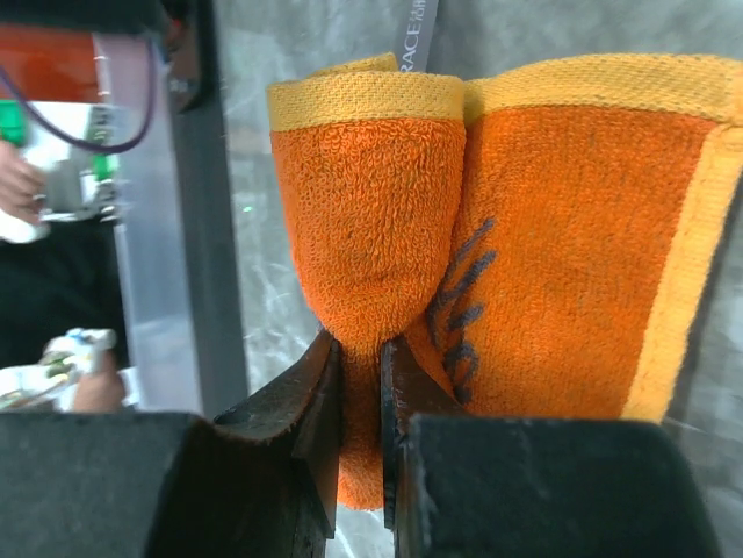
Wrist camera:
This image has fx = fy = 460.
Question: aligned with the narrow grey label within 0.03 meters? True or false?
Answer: False

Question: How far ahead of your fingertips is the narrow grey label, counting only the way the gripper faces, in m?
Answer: 0.068

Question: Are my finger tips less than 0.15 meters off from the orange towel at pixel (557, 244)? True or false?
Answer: True

